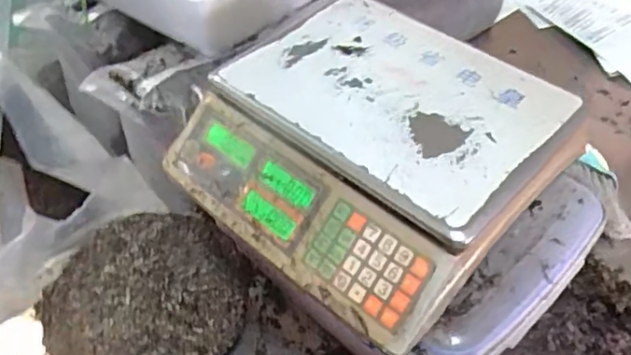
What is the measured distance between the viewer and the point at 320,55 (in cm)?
65.5

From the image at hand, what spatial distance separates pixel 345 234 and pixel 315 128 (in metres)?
0.11

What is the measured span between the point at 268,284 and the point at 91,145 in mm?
385

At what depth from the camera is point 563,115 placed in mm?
578

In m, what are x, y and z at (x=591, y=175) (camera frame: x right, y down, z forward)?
(0.411, -0.003, 0.887)

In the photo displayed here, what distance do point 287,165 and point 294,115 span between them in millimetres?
50

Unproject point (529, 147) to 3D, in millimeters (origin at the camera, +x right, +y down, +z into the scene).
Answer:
(195, -28, 544)

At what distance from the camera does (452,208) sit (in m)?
0.50

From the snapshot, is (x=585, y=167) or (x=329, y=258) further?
(x=585, y=167)

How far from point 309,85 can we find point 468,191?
206 millimetres

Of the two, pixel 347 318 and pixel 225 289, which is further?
pixel 225 289

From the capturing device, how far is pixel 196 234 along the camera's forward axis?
723 millimetres

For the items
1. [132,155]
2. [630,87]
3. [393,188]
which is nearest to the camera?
[393,188]

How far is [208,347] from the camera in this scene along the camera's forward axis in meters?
0.64

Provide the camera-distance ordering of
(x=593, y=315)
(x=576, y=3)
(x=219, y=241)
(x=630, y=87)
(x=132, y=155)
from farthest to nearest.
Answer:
(x=576, y=3) → (x=630, y=87) → (x=132, y=155) → (x=219, y=241) → (x=593, y=315)

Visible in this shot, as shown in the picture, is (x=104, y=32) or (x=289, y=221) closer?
(x=289, y=221)

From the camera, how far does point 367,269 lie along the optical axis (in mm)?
531

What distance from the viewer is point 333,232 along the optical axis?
551mm

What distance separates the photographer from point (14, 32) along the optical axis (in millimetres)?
1043

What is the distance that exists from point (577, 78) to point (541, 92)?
561 millimetres

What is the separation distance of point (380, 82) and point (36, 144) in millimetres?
597

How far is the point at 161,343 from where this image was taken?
63.9 centimetres

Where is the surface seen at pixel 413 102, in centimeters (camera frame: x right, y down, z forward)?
(9.9, -7.5, 60.2)
